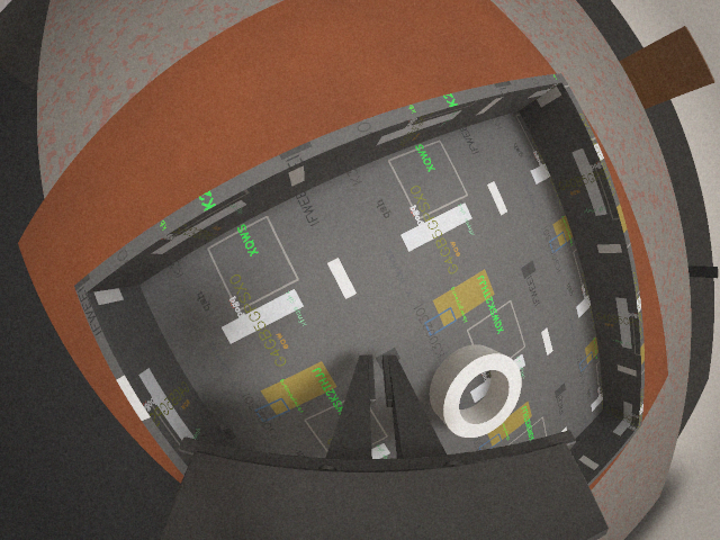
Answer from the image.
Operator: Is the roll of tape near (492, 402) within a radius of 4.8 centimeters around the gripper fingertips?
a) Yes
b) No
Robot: b)
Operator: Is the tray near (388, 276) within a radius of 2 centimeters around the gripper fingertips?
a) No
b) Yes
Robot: a)
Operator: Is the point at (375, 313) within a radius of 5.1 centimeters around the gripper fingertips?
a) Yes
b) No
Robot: a)
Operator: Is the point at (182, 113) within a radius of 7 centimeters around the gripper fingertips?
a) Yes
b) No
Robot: b)
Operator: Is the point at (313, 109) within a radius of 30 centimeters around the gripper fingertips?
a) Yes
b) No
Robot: a)
